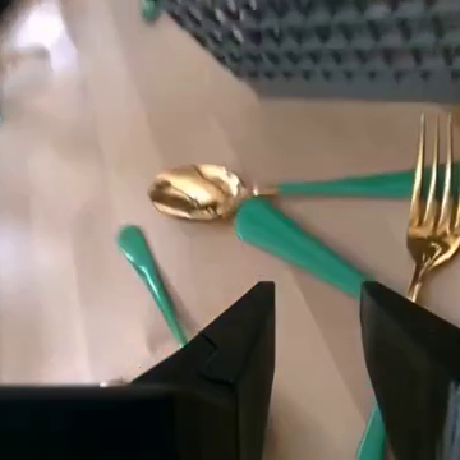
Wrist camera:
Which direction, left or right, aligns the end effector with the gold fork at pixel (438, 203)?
Right

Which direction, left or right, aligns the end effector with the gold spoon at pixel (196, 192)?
Left

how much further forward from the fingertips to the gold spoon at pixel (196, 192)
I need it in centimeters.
11.7 cm

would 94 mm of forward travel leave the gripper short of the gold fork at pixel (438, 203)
Nope

